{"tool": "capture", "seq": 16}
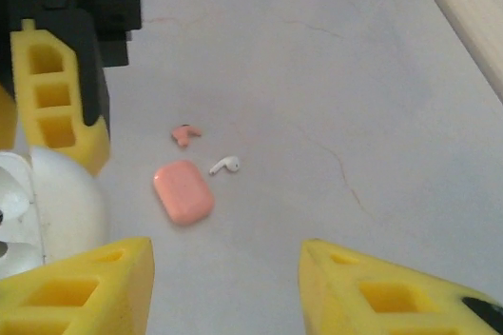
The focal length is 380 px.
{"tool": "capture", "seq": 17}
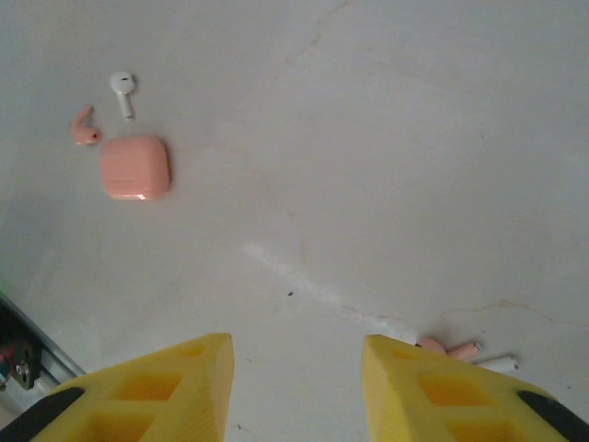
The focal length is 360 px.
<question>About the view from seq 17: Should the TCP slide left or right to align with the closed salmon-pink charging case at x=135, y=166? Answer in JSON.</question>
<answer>{"estimate": "left"}</answer>
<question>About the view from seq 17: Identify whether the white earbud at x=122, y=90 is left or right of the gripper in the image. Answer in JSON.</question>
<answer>{"estimate": "left"}</answer>
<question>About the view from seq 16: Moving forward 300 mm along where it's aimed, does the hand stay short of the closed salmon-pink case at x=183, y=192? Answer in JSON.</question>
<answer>{"estimate": false}</answer>
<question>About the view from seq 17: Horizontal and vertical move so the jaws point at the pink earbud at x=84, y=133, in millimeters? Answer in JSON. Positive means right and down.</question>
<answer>{"right_mm": -167, "down_mm": -7}</answer>
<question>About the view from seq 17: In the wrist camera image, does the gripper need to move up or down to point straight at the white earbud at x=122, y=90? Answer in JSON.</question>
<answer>{"estimate": "up"}</answer>
